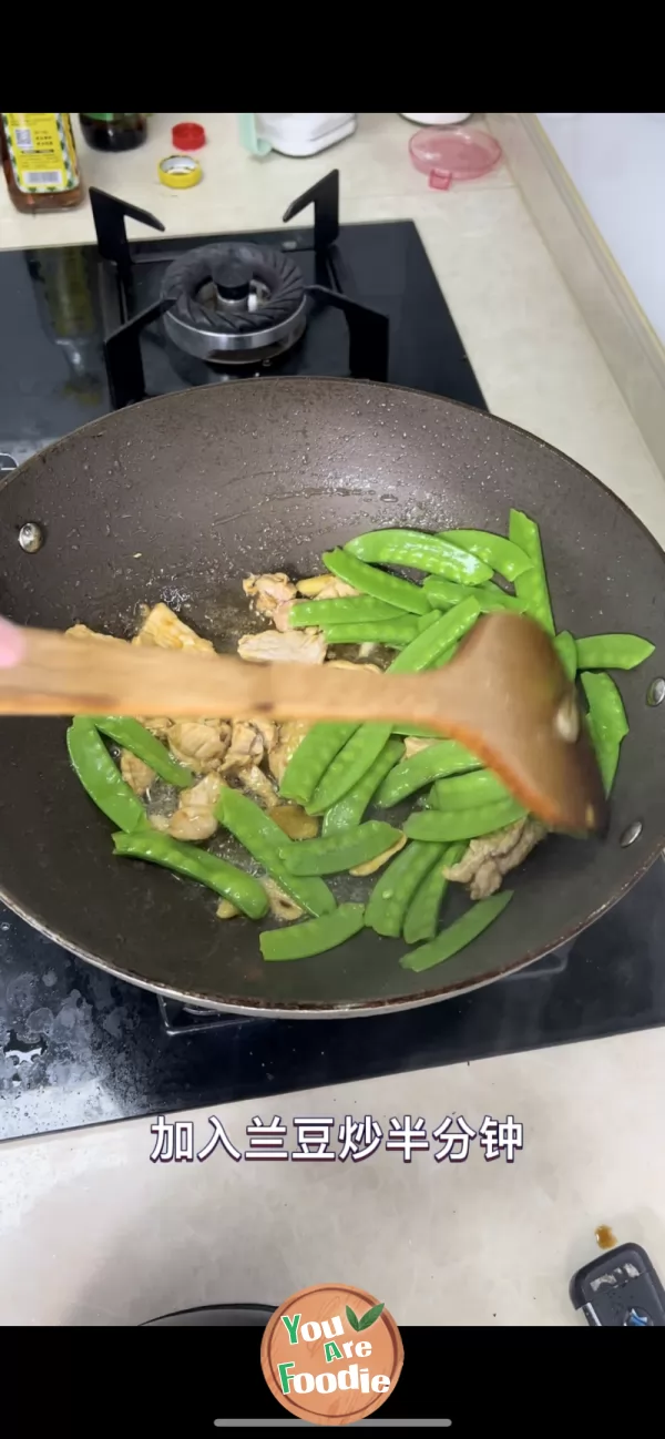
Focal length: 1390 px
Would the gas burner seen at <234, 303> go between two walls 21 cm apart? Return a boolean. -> True
